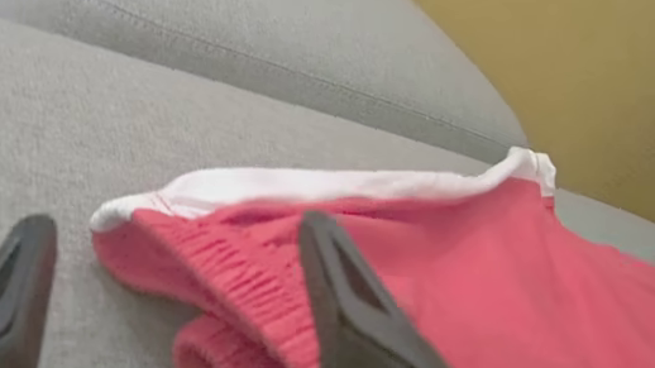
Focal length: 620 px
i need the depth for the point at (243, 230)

6.3 inches.

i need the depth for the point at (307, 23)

22.2 inches.

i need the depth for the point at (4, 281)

3.2 inches.

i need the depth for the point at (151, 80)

11.2 inches.

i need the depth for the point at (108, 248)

6.3 inches.

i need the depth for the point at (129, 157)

8.5 inches.

